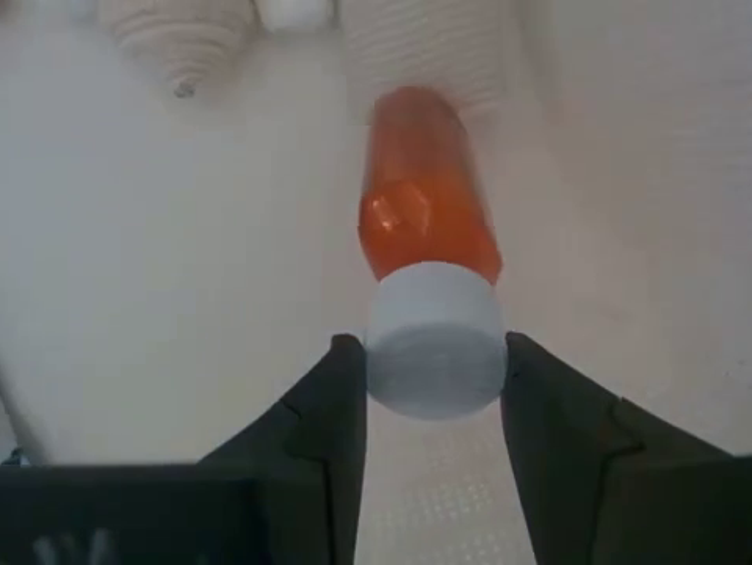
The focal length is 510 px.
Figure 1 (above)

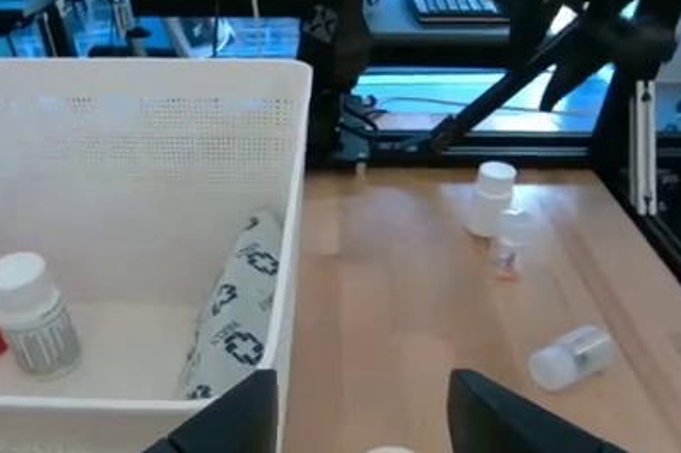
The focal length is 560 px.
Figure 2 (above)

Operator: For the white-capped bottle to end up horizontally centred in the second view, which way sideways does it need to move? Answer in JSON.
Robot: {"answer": "right"}
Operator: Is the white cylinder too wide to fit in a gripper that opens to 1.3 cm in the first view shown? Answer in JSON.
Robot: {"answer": true}
